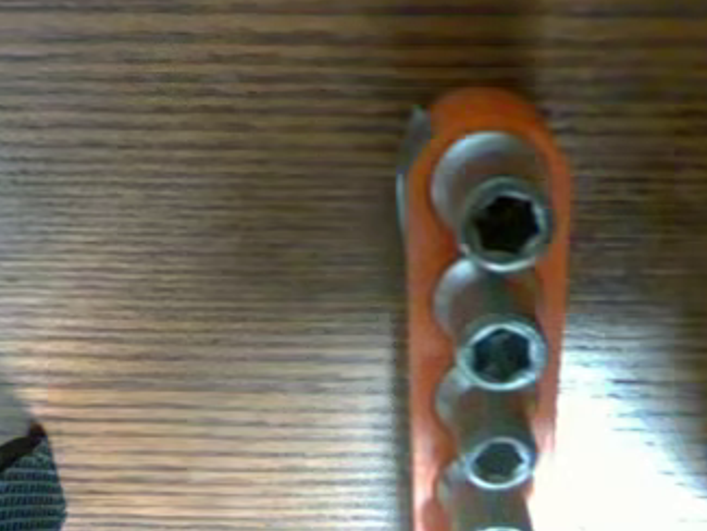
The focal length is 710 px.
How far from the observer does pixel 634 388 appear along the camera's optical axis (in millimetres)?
91

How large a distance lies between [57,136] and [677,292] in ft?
0.245

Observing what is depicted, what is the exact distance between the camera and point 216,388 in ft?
0.309

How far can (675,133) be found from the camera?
0.076 m

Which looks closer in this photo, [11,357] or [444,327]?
[444,327]

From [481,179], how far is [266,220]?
30 millimetres

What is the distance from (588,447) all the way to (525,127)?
1.94 inches

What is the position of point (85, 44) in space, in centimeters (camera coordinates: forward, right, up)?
(7.4, -2.8, 2.3)

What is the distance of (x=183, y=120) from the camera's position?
0.255 ft

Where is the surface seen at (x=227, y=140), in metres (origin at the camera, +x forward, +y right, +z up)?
(0.079, -0.014, 0.014)

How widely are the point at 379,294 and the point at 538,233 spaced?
0.029 meters

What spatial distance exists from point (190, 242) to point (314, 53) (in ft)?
0.089

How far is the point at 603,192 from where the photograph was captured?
7.9 cm

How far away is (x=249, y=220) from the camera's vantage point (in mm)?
83

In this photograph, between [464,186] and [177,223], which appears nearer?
[464,186]

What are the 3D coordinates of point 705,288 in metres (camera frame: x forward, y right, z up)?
(0.084, 0.043, -0.003)

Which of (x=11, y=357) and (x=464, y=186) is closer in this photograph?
(x=464, y=186)

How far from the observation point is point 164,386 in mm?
94

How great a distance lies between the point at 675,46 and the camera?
7.1cm

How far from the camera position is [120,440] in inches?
3.89

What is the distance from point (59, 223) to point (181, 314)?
1.8 centimetres
